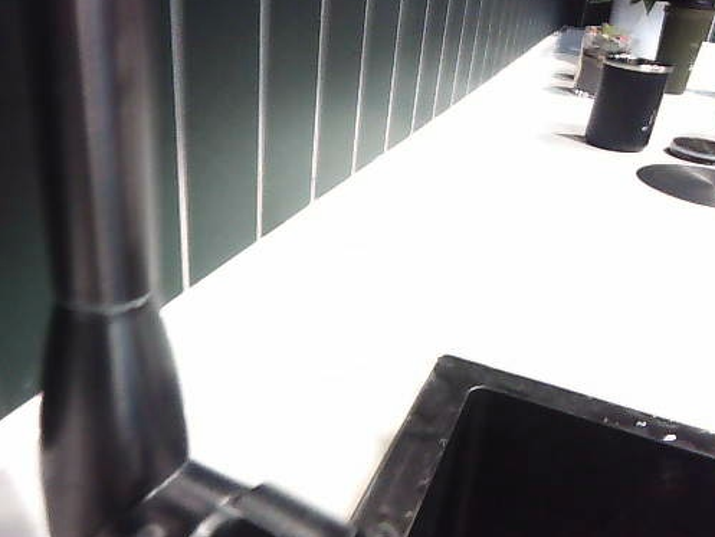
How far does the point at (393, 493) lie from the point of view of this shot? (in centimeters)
about 29.5 cm
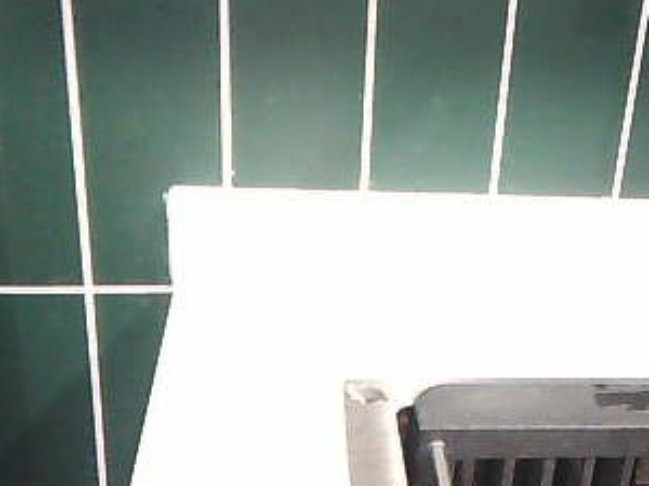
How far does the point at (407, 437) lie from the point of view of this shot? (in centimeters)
about 46.1 cm
